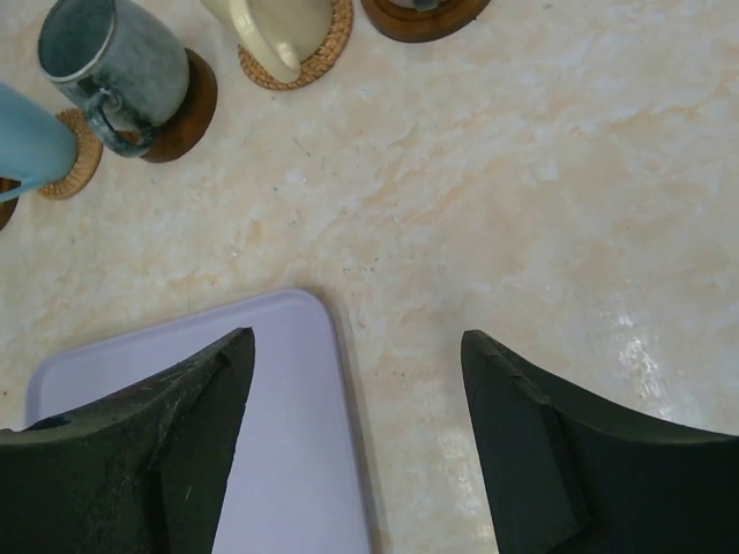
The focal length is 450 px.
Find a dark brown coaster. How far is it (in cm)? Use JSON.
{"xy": [180, 133], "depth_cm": 39.3}
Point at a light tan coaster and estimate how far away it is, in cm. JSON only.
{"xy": [321, 60], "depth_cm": 36.1}
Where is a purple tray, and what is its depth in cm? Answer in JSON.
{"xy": [293, 493], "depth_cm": 31.1}
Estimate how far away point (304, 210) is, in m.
0.349
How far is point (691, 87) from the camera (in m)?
0.270
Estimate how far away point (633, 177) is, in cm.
27.3
